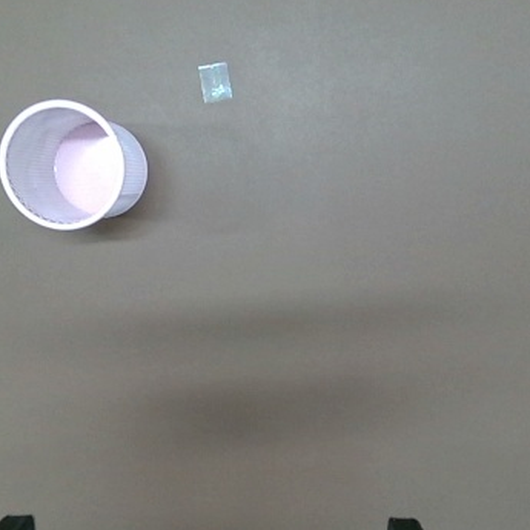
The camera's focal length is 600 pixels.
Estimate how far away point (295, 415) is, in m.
0.556
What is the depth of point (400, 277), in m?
0.527
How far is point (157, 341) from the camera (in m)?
0.547
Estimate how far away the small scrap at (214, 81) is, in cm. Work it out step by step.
True size ≈ 3.1 cm
Endpoints: (212, 63), (218, 101)
Apparent size = √((218 − 212)² + (101 − 63)²) = 38 px
Depth = focal length × true size ÷ apparent size = 600 × 3.1 ÷ 38 = 48.9 cm
